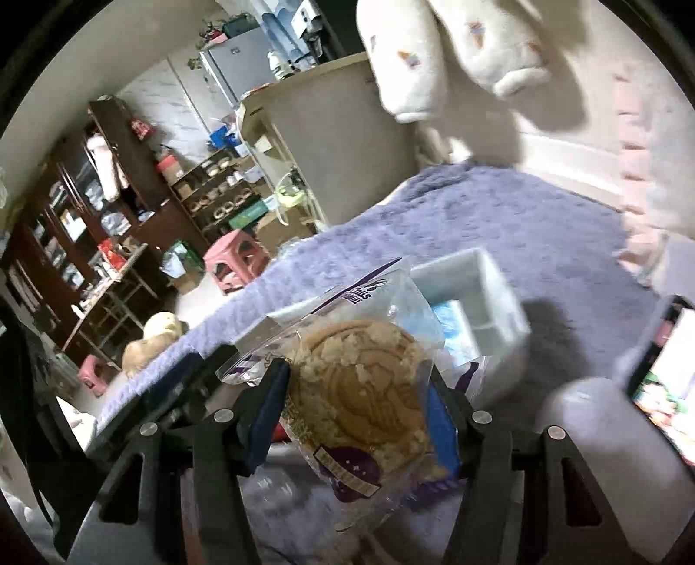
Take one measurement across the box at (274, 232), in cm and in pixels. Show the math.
Physical span ~ 25.1 cm
Edge pixels: (259, 241), (303, 217)
Span in pixels = sqrt((303 - 259)**2 + (241 - 217)**2) = 50 px
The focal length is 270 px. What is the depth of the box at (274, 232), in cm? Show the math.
Depth = focal length * physical span / span in pixels = 270 * 25.1 / 50 = 135.5 cm
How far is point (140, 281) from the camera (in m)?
1.787
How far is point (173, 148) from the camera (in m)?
1.775
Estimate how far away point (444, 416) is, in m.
0.079
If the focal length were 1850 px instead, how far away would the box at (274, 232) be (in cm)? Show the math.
Depth = focal length * physical span / span in pixels = 1850 * 25.1 / 50 = 928.7 cm
